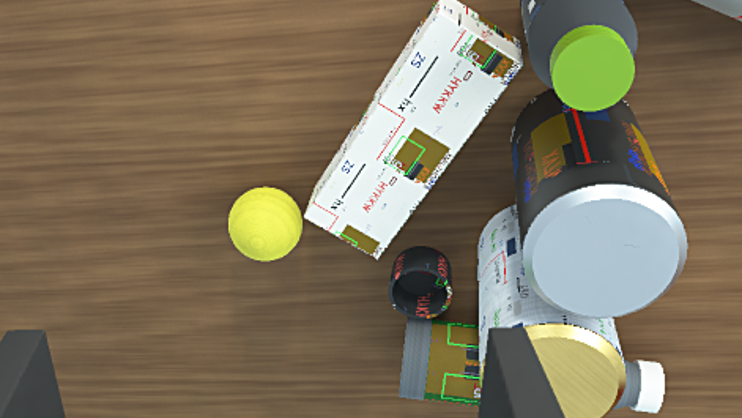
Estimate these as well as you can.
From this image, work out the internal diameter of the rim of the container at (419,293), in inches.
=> approximately 1.3 inches
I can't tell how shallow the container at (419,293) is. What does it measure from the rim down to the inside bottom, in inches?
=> approximately 0.8 inches
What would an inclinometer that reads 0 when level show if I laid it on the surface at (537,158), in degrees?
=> approximately 90°
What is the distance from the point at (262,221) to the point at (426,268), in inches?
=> approximately 3.9 inches
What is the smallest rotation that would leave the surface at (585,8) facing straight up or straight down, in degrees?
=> approximately 68°
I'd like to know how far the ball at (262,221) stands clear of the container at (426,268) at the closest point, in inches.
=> approximately 2.3 inches
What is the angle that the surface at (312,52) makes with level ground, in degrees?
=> approximately 0°
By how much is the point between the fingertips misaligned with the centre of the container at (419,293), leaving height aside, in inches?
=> approximately 7.4 inches
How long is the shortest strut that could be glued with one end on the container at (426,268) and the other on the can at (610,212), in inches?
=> approximately 2.8 inches
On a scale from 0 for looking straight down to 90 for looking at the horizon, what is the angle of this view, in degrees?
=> approximately 30°
